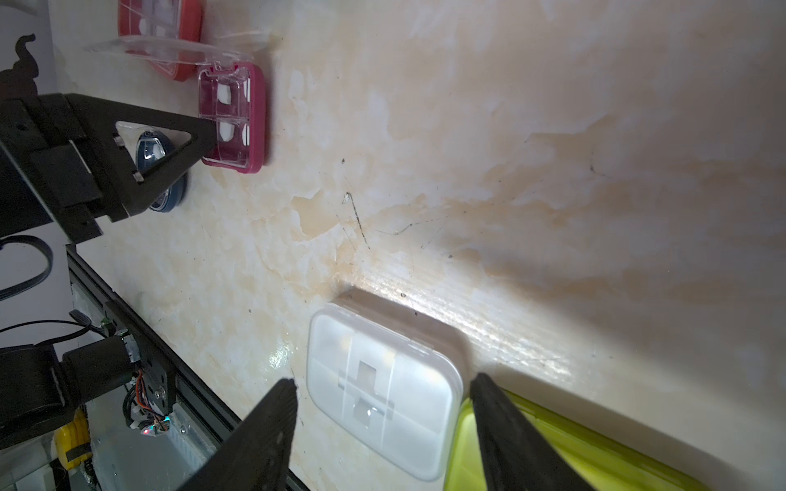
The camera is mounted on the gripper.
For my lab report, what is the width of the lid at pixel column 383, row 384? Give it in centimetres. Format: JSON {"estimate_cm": 9.7}
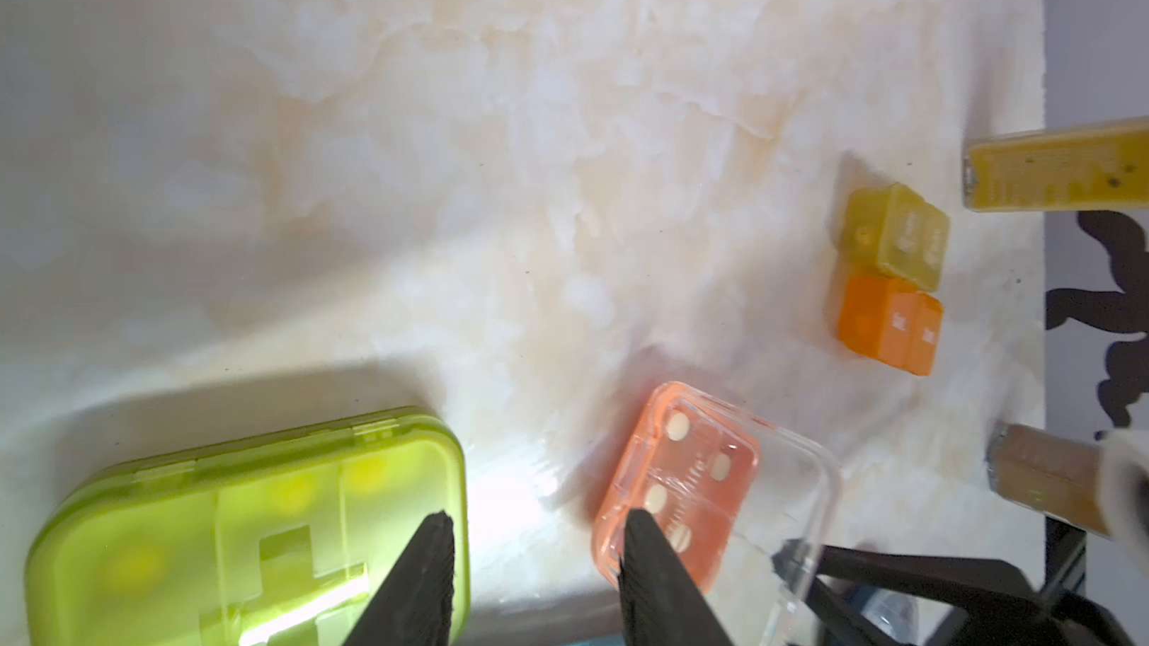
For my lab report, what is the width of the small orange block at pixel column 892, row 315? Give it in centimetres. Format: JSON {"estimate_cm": 4.1}
